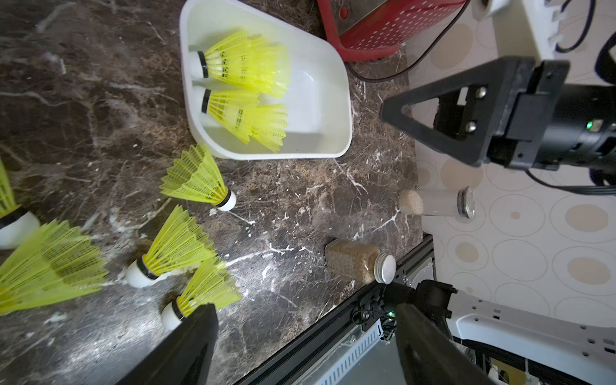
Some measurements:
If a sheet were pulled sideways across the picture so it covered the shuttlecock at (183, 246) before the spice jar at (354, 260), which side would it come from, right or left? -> left
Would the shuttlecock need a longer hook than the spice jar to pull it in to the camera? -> no
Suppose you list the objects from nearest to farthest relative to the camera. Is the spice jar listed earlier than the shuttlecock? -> no
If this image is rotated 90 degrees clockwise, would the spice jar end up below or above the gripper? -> below
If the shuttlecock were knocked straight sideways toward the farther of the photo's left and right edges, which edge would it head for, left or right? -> right
